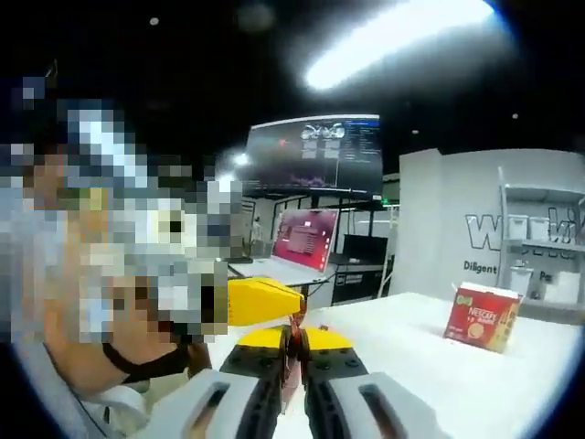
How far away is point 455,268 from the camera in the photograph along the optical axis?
1926 millimetres

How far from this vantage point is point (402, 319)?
60.2cm

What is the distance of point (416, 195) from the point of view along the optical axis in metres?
2.348

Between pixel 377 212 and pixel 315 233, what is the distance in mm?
3527

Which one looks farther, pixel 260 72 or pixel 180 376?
pixel 260 72

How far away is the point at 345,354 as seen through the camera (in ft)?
0.243

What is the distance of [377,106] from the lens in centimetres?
180.2

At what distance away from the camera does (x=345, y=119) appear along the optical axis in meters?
0.636

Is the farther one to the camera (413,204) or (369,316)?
(413,204)

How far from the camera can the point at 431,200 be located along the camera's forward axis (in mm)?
2148

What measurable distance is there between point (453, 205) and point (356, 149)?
8.058 feet

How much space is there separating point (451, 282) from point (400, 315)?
2.187m

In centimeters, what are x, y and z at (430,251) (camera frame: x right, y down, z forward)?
(182.8, 19.5, 213.0)

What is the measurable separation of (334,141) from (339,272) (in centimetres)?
185.0

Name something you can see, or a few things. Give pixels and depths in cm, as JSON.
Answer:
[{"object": "coffee pouch", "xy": [292, 359], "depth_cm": 10.1}]

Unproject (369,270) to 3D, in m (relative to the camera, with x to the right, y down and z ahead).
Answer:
(1.060, 0.460, 2.540)

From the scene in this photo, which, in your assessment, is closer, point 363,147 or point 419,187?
point 363,147

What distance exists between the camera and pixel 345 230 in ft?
14.710
